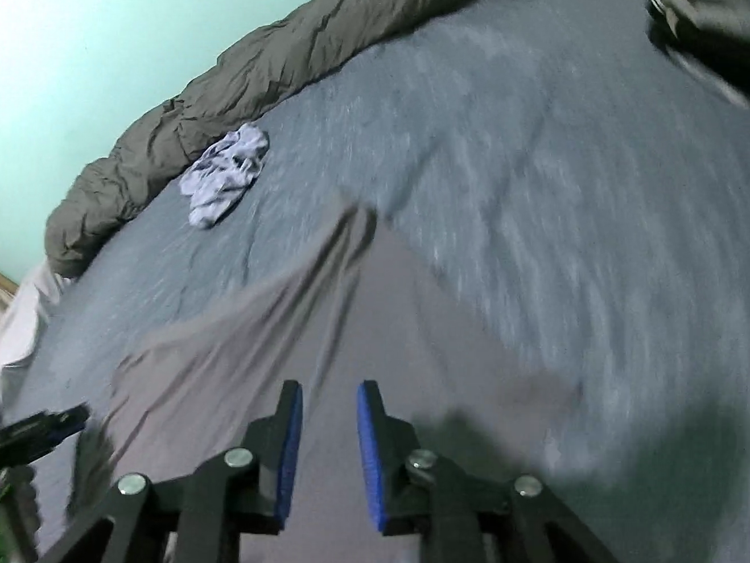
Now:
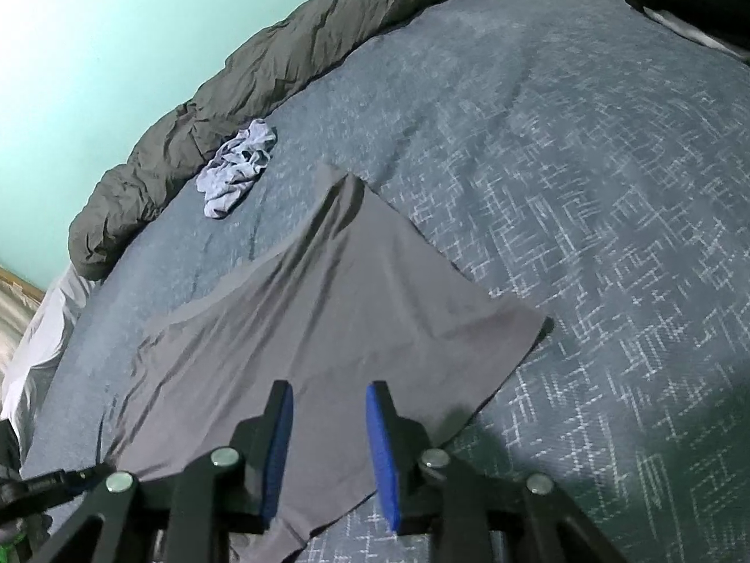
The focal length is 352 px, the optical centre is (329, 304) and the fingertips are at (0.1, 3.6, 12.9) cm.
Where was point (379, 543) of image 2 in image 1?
out of view
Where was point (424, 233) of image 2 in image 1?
[446, 281]
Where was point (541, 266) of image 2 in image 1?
[570, 332]
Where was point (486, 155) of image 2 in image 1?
[511, 196]
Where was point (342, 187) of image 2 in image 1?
[354, 215]
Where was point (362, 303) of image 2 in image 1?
[379, 353]
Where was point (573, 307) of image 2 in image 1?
[602, 380]
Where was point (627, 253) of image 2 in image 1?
[655, 325]
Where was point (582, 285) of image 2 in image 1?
[611, 356]
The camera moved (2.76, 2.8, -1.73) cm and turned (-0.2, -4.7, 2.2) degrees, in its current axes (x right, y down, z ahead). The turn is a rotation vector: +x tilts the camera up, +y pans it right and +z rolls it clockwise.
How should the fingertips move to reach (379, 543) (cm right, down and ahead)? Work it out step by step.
In image 1: out of view, so can't triangulate
Depth ≈ 13.2 cm
Right of the camera ≈ 2.3 cm
Down from the camera ≈ 10.9 cm
Offset = (right, down, depth) − fingertips = (2.3, 10.9, 13.2) − (0.1, 3.6, 12.9) = (2.2, 7.3, 0.3) cm
Between the fingers? no
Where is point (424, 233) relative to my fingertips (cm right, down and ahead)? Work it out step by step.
In image 1: (446, 281)
Lens distortion: small
With the camera's turn undone = (446, 281) rotated by (0.2, 4.7, -2.2) degrees = (478, 274)
Parallax in x = 478 − 424 = 54 px
Pixels from centre = 478 − 329 = 149 px
Depth = (focal length × move right − pixels from centre × move ahead) / parallax = (352 × 2.76 − 149 × (-1.73)) / 54 = (971.52 − (-257.77)) / 54 = 1229.29 / 54 = 22.8 cm
Right of the camera ≈ 6.4 cm
Down from the camera ≈ -4.8 cm
Offset = (right, down, depth) − fingertips = (6.4, -4.8, 22.8) − (0.1, 3.6, 12.9) = (6.3, -8.4, 9.9) cm
Between the fingers? no
